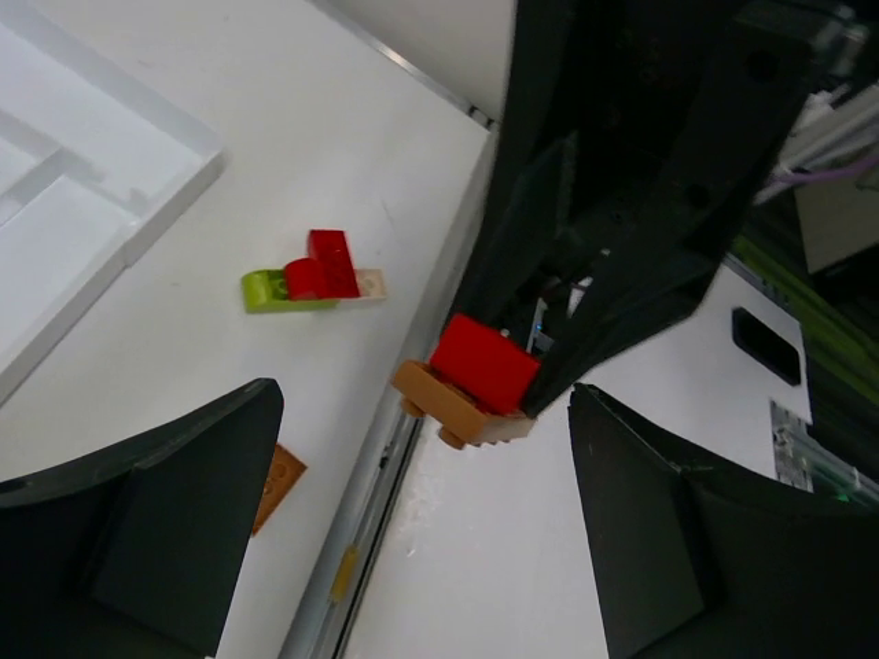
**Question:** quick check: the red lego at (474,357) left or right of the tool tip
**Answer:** My answer: right.

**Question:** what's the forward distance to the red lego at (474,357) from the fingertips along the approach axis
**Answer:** 0.022 m in the pointing direction.

